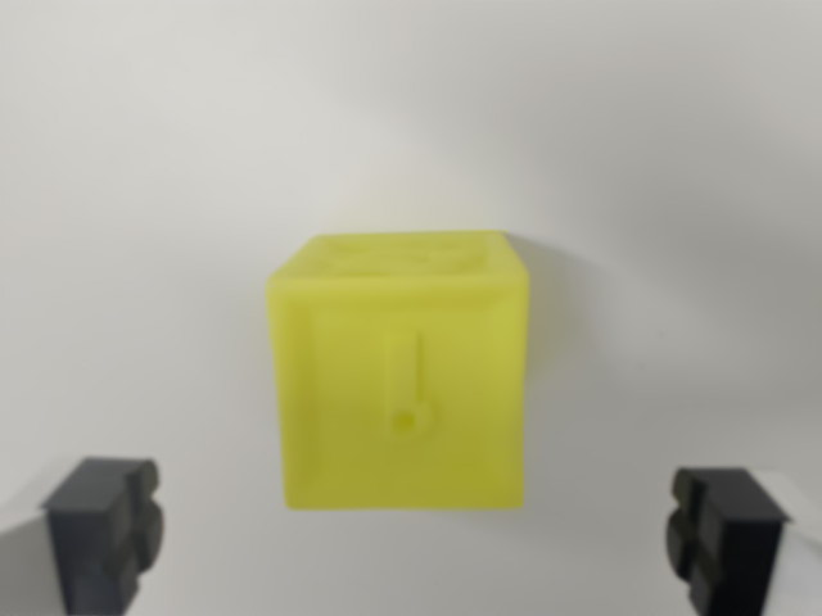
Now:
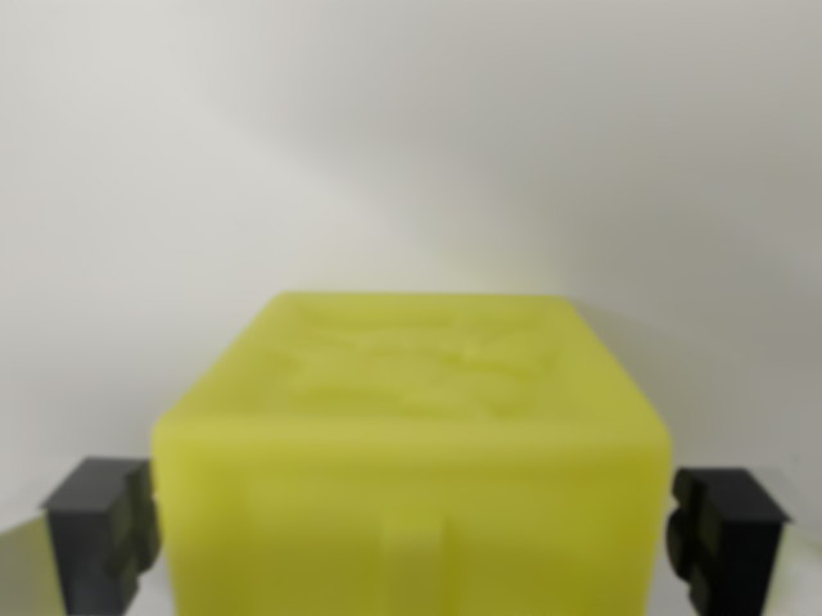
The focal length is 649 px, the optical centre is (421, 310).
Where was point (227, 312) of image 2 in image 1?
[285, 249]
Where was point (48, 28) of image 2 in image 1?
[170, 71]
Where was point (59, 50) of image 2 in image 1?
[177, 84]
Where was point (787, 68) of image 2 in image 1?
[633, 76]
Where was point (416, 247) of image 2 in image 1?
[406, 200]
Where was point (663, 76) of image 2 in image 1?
[555, 85]
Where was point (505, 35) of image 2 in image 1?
[455, 63]
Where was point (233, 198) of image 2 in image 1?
[287, 173]
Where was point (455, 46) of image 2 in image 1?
[424, 72]
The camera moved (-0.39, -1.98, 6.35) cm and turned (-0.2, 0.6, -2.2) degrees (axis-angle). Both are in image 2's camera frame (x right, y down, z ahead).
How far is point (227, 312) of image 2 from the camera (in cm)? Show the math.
In image 1: (285, 249)
Lens distortion: small
With the camera's turn undone = (285, 249) rotated by (0.2, -0.6, 2.2) degrees = (280, 241)
Shift in y = 241 − 312 = -71 px
Pixels from centre = 241 − 310 = -69 px
Depth = (focal length × move down − pixels from centre × move ahead) ÷ shift = (649 × (-1.98) − (-69) × 6.35) ÷ (-71) = (-1285.02 − (-438.15)) ÷ (-71) = -846.87 ÷ (-71) = 11.9 cm
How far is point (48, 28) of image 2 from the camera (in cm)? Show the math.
In image 1: (170, 71)
Lens distortion: small
With the camera's turn undone = (170, 71) rotated by (0.2, -0.6, 2.2) degrees = (171, 58)
Shift in x = 171 − 48 = 123 px
Pixels from centre = 171 − 421 = -250 px
Depth = (focal length × move right − pixels from centre × move ahead) ÷ shift = (649 × (-0.39) − (-250) × 6.35) ÷ 123 = (-253.11 − (-1587.5)) ÷ 123 = 1334.39 ÷ 123 = 10.8 cm
